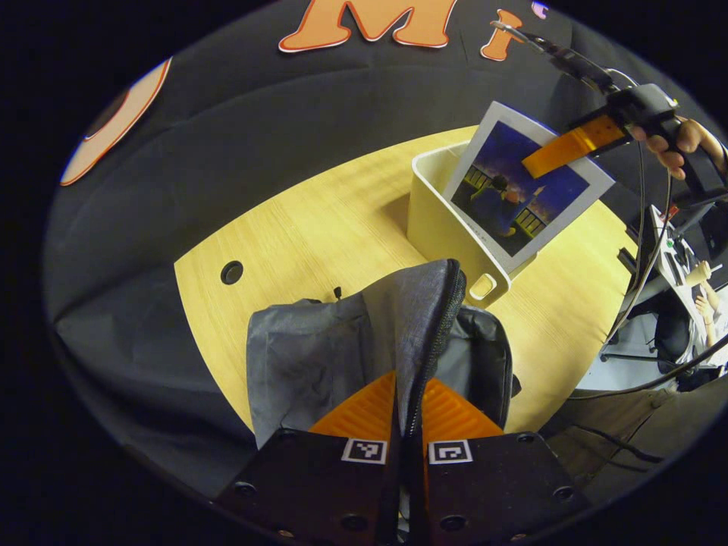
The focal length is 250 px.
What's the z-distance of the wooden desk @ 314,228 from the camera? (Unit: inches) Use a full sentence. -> The camera sees the wooden desk @ 314,228 at a depth of 19.1 inches.
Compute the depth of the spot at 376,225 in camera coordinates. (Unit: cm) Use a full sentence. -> The camera sees the spot at 376,225 at a depth of 48.2 centimeters.
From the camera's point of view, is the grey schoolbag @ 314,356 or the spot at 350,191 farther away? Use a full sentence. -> Comparing the spot at 350,191 with the grey schoolbag @ 314,356, the object at greater depth is the spot at 350,191.
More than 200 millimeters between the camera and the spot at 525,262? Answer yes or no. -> Yes.
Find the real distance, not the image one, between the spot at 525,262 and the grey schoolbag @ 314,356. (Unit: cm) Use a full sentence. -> The vector from the spot at 525,262 to the grey schoolbag @ 314,356 has a length of 36.4 centimeters.
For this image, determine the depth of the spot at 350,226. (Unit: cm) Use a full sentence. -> In camera coordinates, the spot at 350,226 has a depth of 48.4 centimeters.
